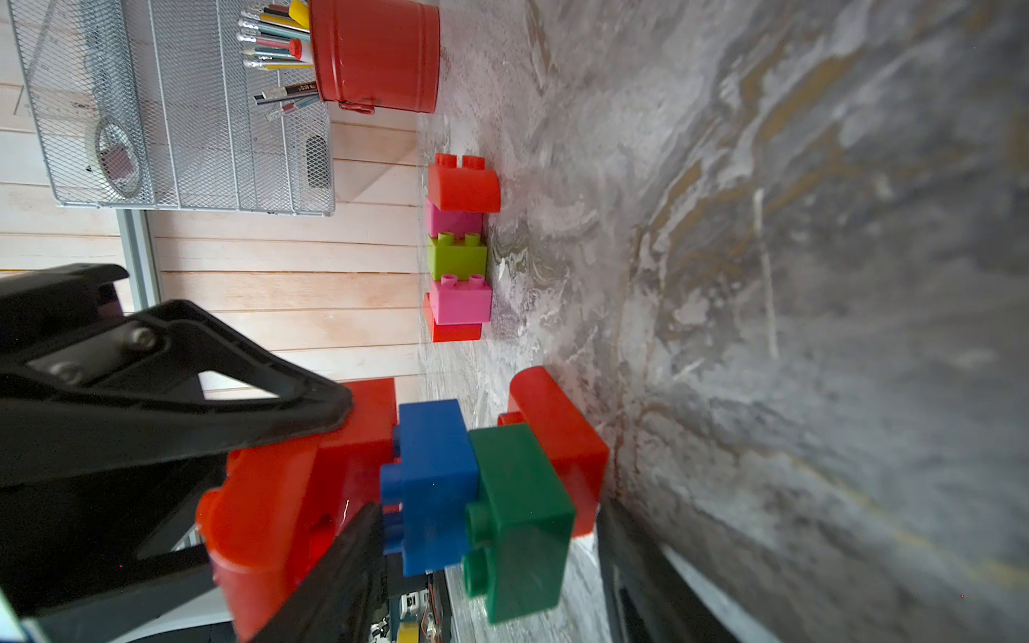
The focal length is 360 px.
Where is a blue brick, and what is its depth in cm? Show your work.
Position in the image: (431, 485)
Edges: (381, 492), (478, 483)
Size in pixels = √((478 - 381)² + (492 - 483)²) = 97 px
Real size ≈ 2.3 cm
Depth = focal length × real size / size in pixels = 360 × 2.3 / 97 = 8.5 cm
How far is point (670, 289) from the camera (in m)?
0.080
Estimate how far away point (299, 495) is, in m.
0.084
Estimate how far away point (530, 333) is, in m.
0.159
